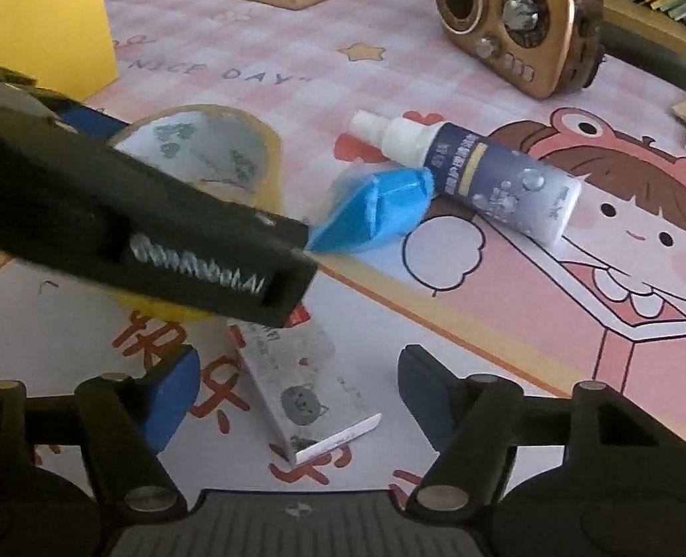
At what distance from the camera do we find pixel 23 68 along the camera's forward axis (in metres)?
0.235

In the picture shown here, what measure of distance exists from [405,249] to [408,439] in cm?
8.6

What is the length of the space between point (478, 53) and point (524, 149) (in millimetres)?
98

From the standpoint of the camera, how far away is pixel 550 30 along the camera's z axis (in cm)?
26.4

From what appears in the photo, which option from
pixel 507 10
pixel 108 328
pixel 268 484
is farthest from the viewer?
pixel 507 10

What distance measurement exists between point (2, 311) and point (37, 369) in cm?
4.0

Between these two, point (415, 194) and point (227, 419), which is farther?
point (415, 194)

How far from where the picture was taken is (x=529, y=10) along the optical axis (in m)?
0.268

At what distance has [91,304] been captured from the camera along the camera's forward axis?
0.186m

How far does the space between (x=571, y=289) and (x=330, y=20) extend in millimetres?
311

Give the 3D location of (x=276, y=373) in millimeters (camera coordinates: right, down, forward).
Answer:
(-21, 31, 156)

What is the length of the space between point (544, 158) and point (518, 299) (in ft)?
0.361

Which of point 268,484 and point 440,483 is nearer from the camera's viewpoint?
point 440,483

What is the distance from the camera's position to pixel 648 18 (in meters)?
0.374

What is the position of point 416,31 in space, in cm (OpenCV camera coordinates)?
(6.5, -20.3, 37.5)

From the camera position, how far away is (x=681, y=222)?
9.16 inches

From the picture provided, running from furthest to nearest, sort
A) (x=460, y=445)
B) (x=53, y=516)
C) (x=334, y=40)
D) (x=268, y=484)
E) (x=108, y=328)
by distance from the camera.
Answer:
(x=334, y=40)
(x=108, y=328)
(x=268, y=484)
(x=460, y=445)
(x=53, y=516)

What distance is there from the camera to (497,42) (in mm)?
306

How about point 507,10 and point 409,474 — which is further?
point 507,10

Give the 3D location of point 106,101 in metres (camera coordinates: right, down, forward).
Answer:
(-0.159, -0.119, 0.293)

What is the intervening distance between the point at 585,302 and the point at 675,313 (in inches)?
1.97

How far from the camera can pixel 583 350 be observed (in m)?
0.181

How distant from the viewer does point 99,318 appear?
0.182 m
